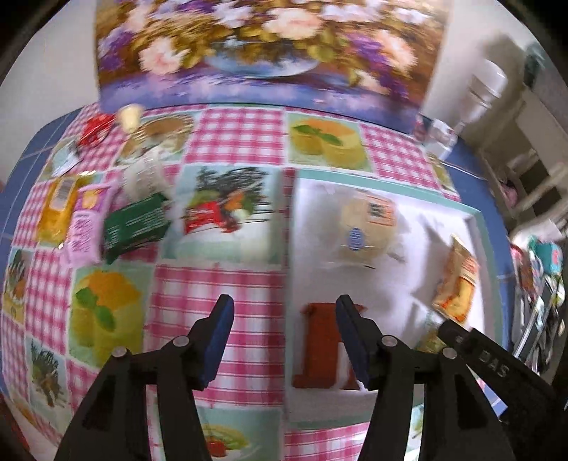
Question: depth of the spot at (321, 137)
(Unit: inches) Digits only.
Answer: 10.8

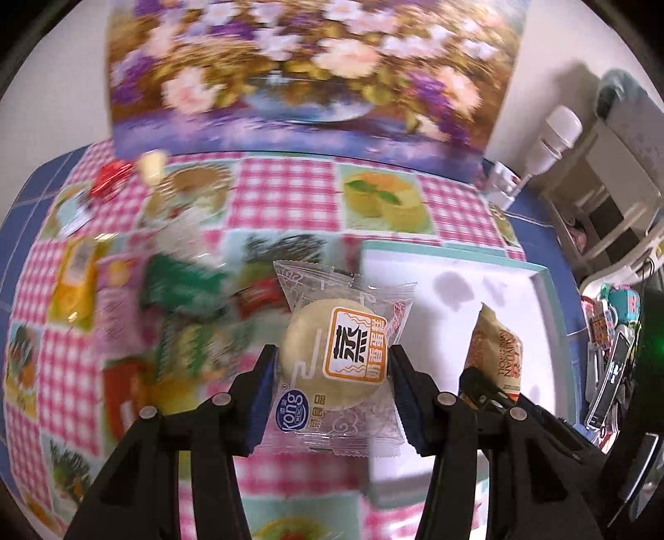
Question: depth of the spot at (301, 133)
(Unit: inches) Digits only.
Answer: 11.5

